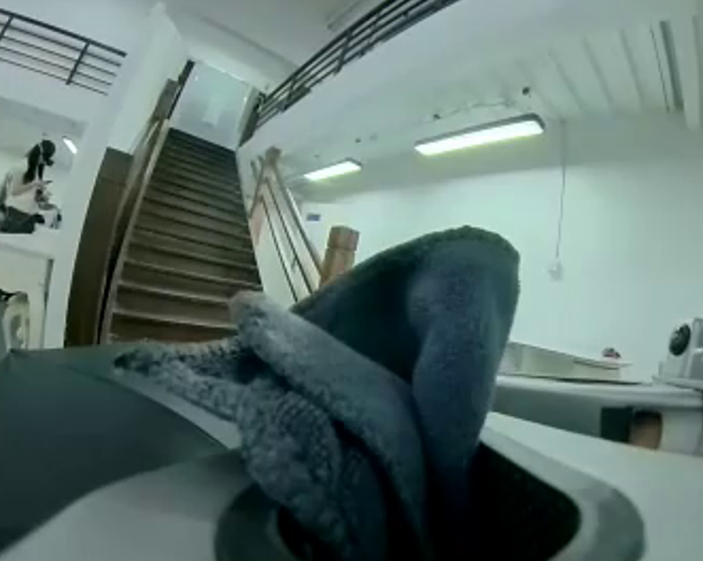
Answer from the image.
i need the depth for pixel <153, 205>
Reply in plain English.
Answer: 299 centimetres from the camera.
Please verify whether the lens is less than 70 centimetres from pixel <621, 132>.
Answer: No.
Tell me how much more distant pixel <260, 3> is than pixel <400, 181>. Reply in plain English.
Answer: Around 113 centimetres, I think.
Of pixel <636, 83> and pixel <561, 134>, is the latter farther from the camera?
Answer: Yes.
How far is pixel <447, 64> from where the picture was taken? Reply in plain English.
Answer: It's 171 centimetres away.
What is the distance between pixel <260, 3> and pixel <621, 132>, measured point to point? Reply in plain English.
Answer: They're about 624 centimetres apart.
